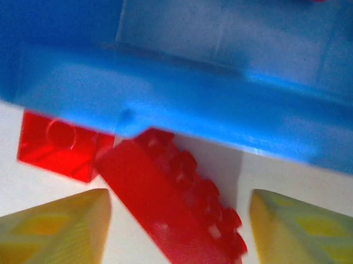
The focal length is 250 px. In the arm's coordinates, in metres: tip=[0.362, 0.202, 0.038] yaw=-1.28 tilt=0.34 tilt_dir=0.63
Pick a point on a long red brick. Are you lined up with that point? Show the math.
Long red brick: at (172, 207)
Going straight down, the gripper lands at: (180, 201)
Error right in the picture ~ -0.003 m
Error up in the picture ~ 0.002 m
Picture right, in the arm's axes = (cos(yaw), sin(yaw)) = (cos(-1.28), sin(-1.28)) = (0.287, -0.958)
Picture up, in the arm's axes = (-sin(yaw), cos(yaw)) = (0.958, 0.287)
Move = error right * picture right + error up * picture up = -0.003 * (0.287, -0.958) + 0.002 * (0.958, 0.287) = (0.001, 0.003) m
New position = tip + move = (0.362, 0.202) + (0.001, 0.003) = (0.363, 0.205) m
Distance to move = sqrt(0.001**2 + 0.003**2) = 0.003 m
Lined up (within 0.02 m)? 0.003 < 0.02, so yes
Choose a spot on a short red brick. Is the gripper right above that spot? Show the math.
Short red brick: at (61, 147)
Going straight down, the gripper lands at: (180, 201)
Error right in the picture ~ -0.046 m
Error up in the picture ~ 0.019 m
Picture right, in the arm's axes = (cos(yaw), sin(yaw)) = (cos(-1.28), sin(-1.28)) = (0.287, -0.958)
Picture up, in the arm's axes = (-sin(yaw), cos(yaw)) = (0.958, 0.287)
Move = error right * picture right + error up * picture up = -0.046 * (0.287, -0.958) + 0.019 * (0.958, 0.287) = (0.005, 0.050) m
New position = tip + move = (0.362, 0.202) + (0.005, 0.050) = (0.367, 0.252) m
Distance to move = sqrt(0.005**2 + 0.050**2) = 0.050 m
Lined up (within 0.02 m)? 0.050 >= 0.02, so no
